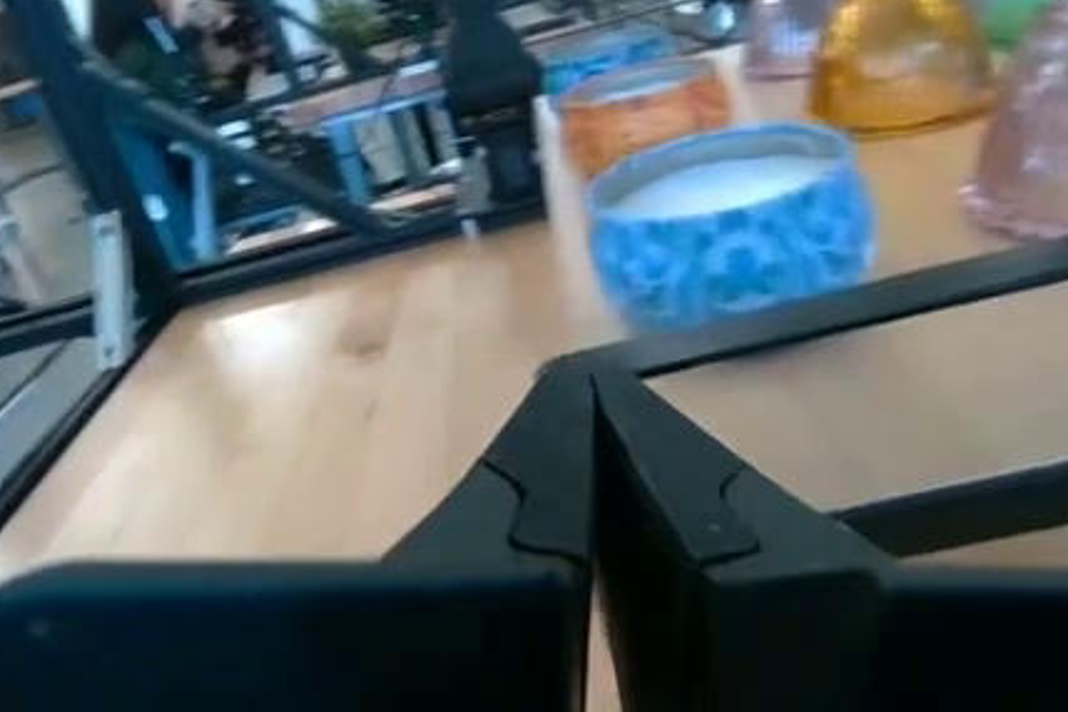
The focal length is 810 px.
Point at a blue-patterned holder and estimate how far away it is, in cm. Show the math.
Pixel: (700, 267)
Edge pixels: (594, 258), (863, 185)
Size in the image = sqrt((863 - 594)**2 + (258 - 185)**2) = 279 px
Actual size ~ 5.6 cm
Distance from the camera = focal length * actual size / size in the image = 810 * 5.6 / 279 = 16.3 cm
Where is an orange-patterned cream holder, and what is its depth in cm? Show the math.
Pixel: (660, 100)
Edge pixels: (564, 139), (721, 77)
Size in the image = sqrt((721 - 564)**2 + (139 - 77)**2) = 169 px
Actual size ~ 5.8 cm
Distance from the camera = focal length * actual size / size in the image = 810 * 5.8 / 169 = 27.8 cm
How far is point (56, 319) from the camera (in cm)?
79.5
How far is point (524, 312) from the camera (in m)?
0.572
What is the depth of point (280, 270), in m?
0.771
